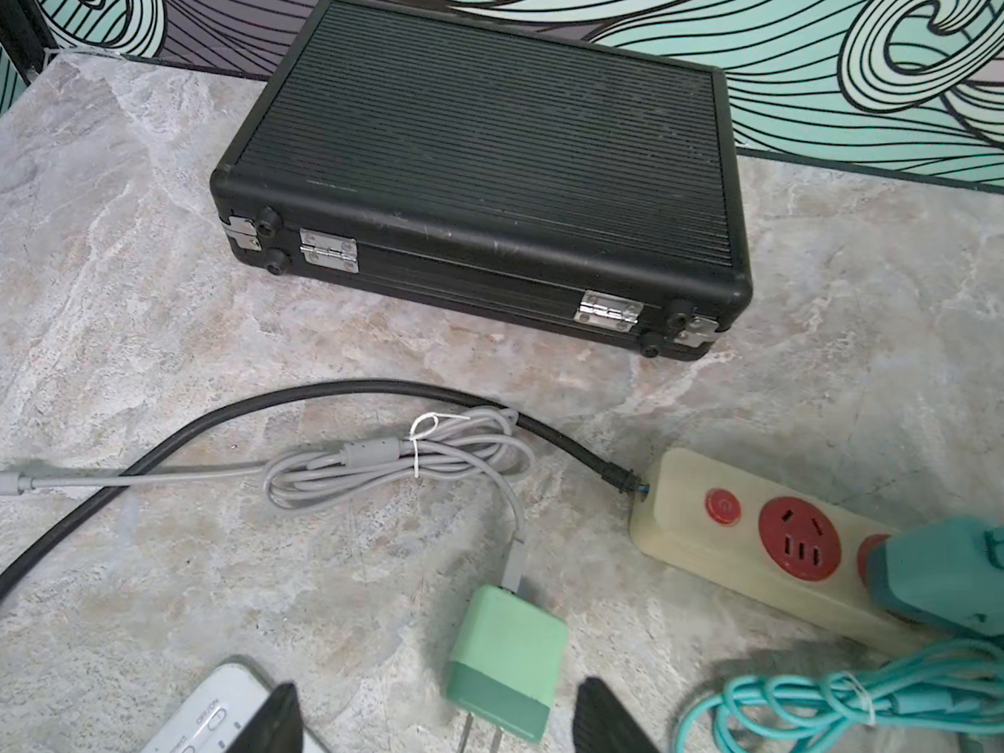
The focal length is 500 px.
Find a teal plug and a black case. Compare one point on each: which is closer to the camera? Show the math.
Teal plug: pixel (971, 573), depth ~ 18.2 cm
Black case: pixel (476, 165), depth ~ 29.0 cm
Comparison: 18.2 < 29.0
Closer: teal plug
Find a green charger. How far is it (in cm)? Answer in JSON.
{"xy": [507, 662], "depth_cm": 20.2}
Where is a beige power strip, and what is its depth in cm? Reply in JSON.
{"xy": [685, 513], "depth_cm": 23.7}
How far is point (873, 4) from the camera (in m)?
0.368
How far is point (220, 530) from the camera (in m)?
0.250
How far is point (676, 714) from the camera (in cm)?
22.4
